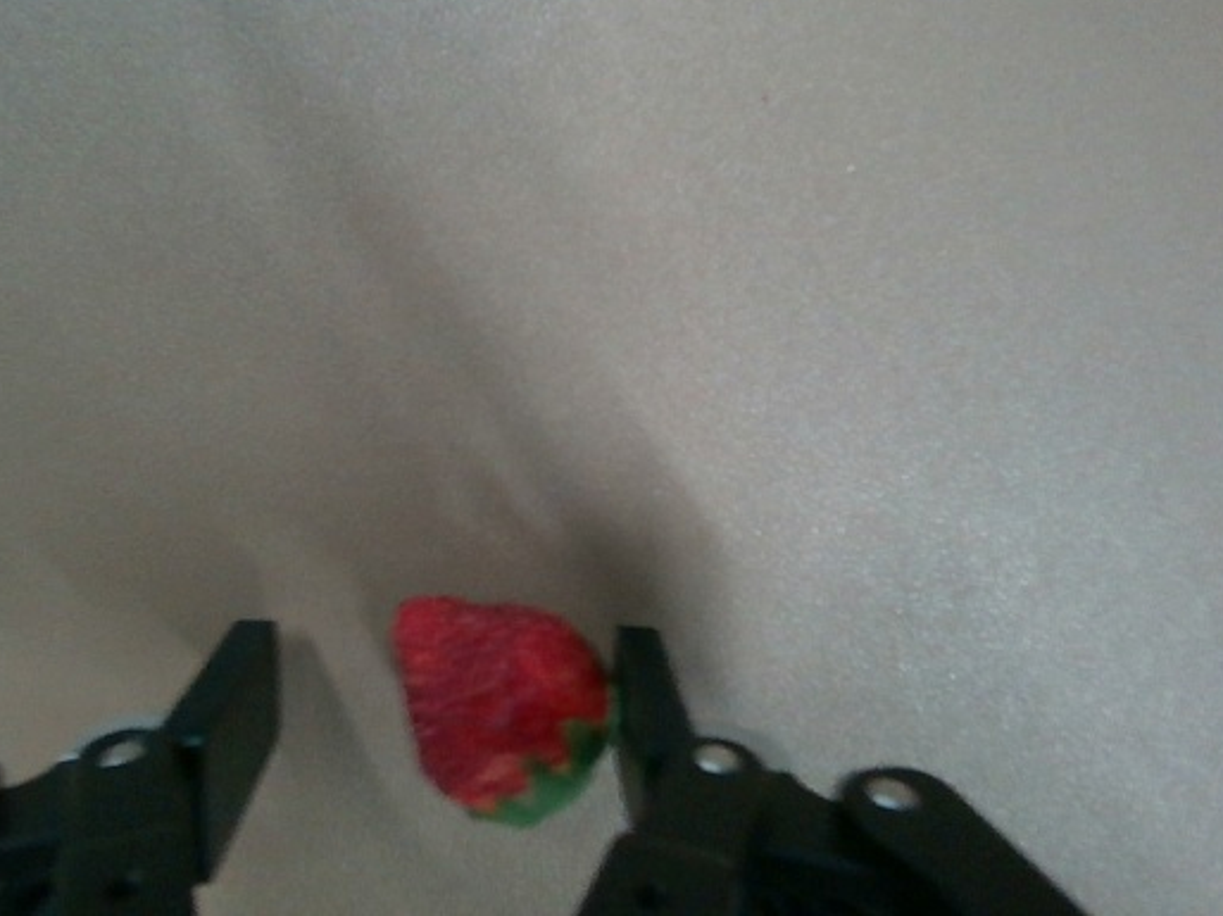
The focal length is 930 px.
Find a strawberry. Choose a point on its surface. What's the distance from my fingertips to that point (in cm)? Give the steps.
Where the fingertips would meet: pixel (444, 703), depth ≈ 16.4 cm
Strawberry: pixel (498, 710), depth ≈ 13.8 cm
Forward = object depth − fingertip depth = 13.8 − 16.4 = -2.6 cm
Right of the fingertips ≈ 1.0 cm
Down from the fingertips ≈ -0.9 cm
Total distance = √(forward² + right² + down²) = √((-2.6)² + 1.0² + (-0.9)²) = 2.9 cm
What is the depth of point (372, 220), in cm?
15.2
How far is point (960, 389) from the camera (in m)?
0.15
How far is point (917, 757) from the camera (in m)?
0.15
